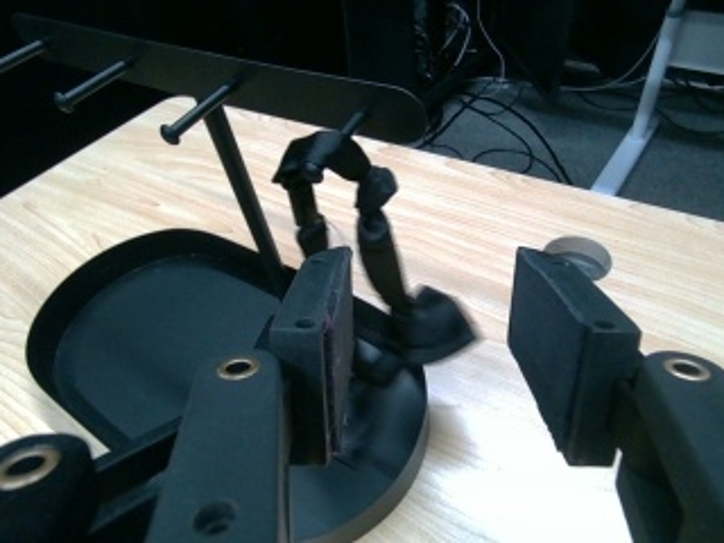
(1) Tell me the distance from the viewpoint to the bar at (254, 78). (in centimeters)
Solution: Somewhere near 20.9 cm.
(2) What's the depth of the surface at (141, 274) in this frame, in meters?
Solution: Maybe 0.413 m.
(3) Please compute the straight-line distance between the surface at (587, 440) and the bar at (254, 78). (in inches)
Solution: My estimate is 7.4 in.
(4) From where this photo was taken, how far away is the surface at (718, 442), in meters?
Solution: Close to 0.053 m.
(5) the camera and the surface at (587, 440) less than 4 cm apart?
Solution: no
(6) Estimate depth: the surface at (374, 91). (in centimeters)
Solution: Estimated at 18.2 cm.
